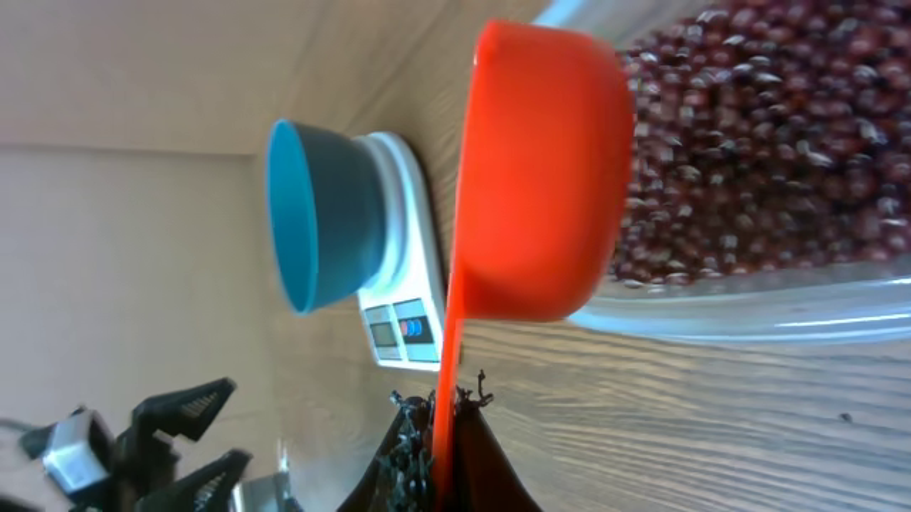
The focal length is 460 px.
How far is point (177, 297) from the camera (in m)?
1.002
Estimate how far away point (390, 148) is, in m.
0.395
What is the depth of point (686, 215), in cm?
16.1
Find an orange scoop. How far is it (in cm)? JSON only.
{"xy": [548, 123], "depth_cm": 8.5}
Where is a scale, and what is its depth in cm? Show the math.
Position in the image: (400, 297)
Edge pixels: (396, 135), (402, 366)
Size in pixels = sqrt((402 - 396)^2 + (366 - 135)^2) = 231 px
Physical size ≈ 21.2 cm
Depth = focal length * physical size / size in pixels = 460 * 21.2 / 231 = 42.2 cm
